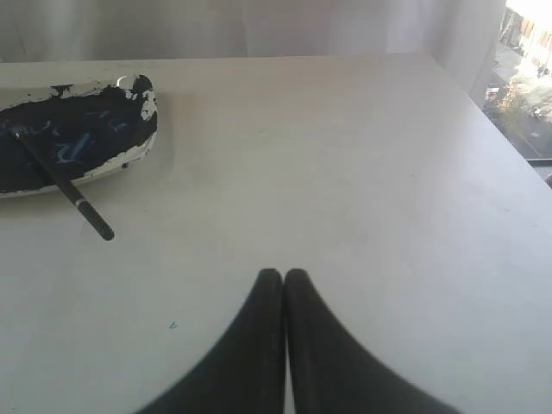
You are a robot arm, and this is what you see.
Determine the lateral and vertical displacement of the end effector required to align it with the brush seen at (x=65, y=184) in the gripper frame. left: 19.2 centimeters; down: 6.1 centimeters
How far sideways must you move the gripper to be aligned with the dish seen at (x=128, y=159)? left: 14.3 centimeters
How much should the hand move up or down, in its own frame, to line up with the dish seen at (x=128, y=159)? down: 4.7 centimeters
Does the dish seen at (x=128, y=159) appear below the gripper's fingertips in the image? no
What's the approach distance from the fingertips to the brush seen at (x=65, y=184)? about 27.4 centimeters
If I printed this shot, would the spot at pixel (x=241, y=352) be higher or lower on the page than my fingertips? lower
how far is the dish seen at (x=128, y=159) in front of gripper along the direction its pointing about 30.7 centimeters
